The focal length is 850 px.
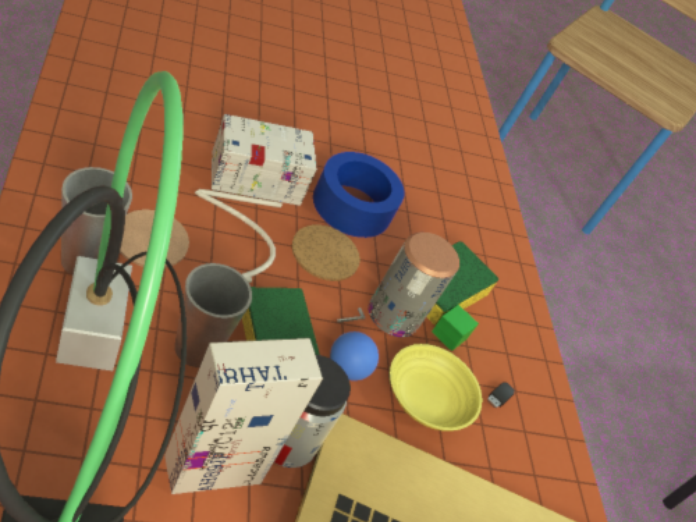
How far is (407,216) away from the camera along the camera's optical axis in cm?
117.5

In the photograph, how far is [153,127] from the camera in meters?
1.116

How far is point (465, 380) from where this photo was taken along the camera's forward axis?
0.997 meters

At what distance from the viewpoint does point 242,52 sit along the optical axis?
1.295 m

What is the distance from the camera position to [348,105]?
1.298m

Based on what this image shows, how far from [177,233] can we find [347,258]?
0.709ft

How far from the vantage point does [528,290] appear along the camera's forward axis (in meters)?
1.162

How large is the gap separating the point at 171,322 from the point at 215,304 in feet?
0.204

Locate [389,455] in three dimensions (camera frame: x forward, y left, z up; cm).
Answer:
(90.0, -4.2, -20.1)

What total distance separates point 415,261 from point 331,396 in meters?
0.211

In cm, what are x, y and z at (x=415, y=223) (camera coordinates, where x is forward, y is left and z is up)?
(117.2, -9.1, 5.2)

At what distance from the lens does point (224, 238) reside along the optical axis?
1.031 meters

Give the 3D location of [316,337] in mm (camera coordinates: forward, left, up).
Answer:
(983, 36, -87)

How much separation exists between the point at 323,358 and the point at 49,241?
33.5 centimetres

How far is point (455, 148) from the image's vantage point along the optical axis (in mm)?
1319

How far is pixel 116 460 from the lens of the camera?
0.802 m
